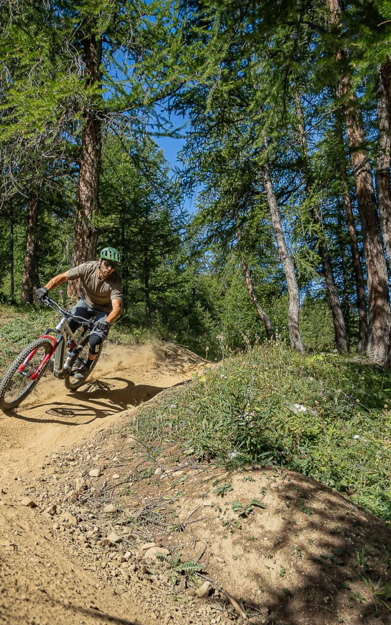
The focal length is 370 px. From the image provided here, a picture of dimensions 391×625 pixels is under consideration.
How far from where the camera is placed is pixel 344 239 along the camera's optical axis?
16000 mm

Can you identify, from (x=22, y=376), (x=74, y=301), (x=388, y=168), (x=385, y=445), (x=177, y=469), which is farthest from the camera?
(x=74, y=301)

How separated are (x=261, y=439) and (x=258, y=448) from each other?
11cm

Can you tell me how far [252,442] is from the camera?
12.8ft

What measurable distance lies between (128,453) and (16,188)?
24.3ft

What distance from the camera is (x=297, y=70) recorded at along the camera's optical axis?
4.69 m

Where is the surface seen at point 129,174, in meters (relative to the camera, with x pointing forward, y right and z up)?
(15.98, -2.85, 5.91)

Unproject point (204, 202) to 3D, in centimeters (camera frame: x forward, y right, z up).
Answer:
(1227, 29, 364)

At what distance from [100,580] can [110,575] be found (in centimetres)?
12

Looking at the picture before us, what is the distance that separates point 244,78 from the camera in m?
8.59

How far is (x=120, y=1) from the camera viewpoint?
919 centimetres

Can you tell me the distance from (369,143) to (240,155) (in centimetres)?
552

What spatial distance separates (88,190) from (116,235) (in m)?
5.85

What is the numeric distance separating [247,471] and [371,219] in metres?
7.51

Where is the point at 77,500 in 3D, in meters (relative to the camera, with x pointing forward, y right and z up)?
(3.62, -1.15, -1.84)

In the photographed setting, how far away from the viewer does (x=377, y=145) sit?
21.4ft

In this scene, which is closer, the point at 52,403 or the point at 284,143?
the point at 52,403

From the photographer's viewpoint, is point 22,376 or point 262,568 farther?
point 22,376

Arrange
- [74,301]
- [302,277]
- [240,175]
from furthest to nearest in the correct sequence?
[302,277] → [240,175] → [74,301]

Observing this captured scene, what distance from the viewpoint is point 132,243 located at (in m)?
16.1

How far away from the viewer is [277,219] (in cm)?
1113

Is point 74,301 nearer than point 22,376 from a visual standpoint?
No

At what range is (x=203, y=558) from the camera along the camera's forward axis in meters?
2.88
